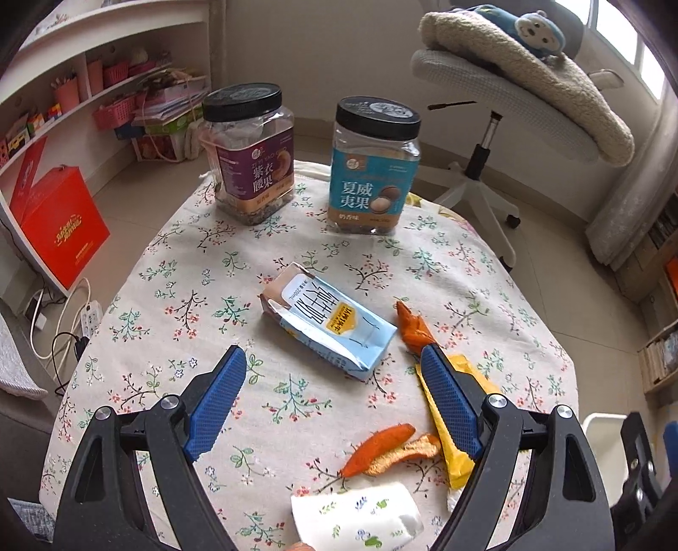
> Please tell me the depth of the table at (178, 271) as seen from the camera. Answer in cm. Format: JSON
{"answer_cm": 27.4}
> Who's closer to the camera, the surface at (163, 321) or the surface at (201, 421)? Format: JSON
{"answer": "surface at (201, 421)"}
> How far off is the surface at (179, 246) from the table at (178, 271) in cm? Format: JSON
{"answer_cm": 4.1}
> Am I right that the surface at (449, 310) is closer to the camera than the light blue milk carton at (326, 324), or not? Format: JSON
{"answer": false}
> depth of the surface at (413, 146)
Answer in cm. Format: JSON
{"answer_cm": 24.2}
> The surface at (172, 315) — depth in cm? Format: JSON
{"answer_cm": 24.1}
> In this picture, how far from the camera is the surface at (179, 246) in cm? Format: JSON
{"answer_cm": 29.5}
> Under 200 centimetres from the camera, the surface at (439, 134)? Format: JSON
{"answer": true}
